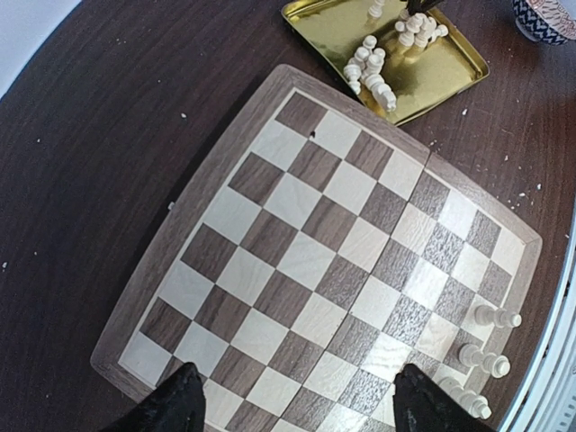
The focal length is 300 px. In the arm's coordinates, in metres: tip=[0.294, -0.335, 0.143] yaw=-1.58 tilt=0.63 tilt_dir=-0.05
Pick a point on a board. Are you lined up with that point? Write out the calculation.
Board: pixel (325, 256)
Going straight down, the gripper lands at: (295, 335)
Error right in the picture: about 0.021 m
Error up in the picture: about 0.053 m
Picture right, in the arm's axes = (cos(yaw), sin(yaw)) = (cos(-1.58), sin(-1.58)) = (-0.009, -1.000)
Picture up, in the arm's axes = (-sin(yaw), cos(yaw)) = (1.000, -0.009)
Move = error right * picture right + error up * picture up = 0.021 * (-0.009, -1.000) + 0.053 * (1.000, -0.009) = (0.053, -0.021) m
New position = tip + move = (0.294, -0.335) + (0.053, -0.021) = (0.347, -0.356) m
Length of the move = sqrt(0.053^2 + (-0.021)^2) = 0.057 m
Lined up (within 0.02 m)? 0.057 >= 0.02, so no
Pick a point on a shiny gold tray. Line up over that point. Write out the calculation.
Shiny gold tray: pixel (425, 76)
Going straight down, the gripper lands at: (295, 335)
Error right in the picture: about 0.131 m
Error up in the picture: about 0.235 m
Picture right, in the arm's axes = (cos(yaw), sin(yaw)) = (cos(-1.58), sin(-1.58)) = (-0.009, -1.000)
Picture up, in the arm's axes = (-sin(yaw), cos(yaw)) = (1.000, -0.009)
Move = error right * picture right + error up * picture up = 0.131 * (-0.009, -1.000) + 0.235 * (1.000, -0.009) = (0.234, -0.133) m
New position = tip + move = (0.294, -0.335) + (0.234, -0.133) = (0.528, -0.468) m
Length of the move = sqrt(0.234^2 + (-0.133)^2) = 0.269 m
Lined up already (within 0.02 m)? 0.269 >= 0.02, so no
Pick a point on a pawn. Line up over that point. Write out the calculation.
Pawn: pixel (502, 319)
Going straight down, the gripper lands at: (295, 335)
Error right in the picture: about 0.146 m
Error up in the picture: about 0.004 m
Picture right, in the arm's axes = (cos(yaw), sin(yaw)) = (cos(-1.58), sin(-1.58)) = (-0.009, -1.000)
Picture up, in the arm's axes = (-sin(yaw), cos(yaw)) = (1.000, -0.009)
Move = error right * picture right + error up * picture up = 0.146 * (-0.009, -1.000) + 0.004 * (1.000, -0.009) = (0.003, -0.146) m
New position = tip + move = (0.294, -0.335) + (0.003, -0.146) = (0.297, -0.481) m
Length of the move = sqrt(0.003^2 + (-0.146)^2) = 0.146 m
Lined up already (within 0.02 m)? 0.146 >= 0.02, so no
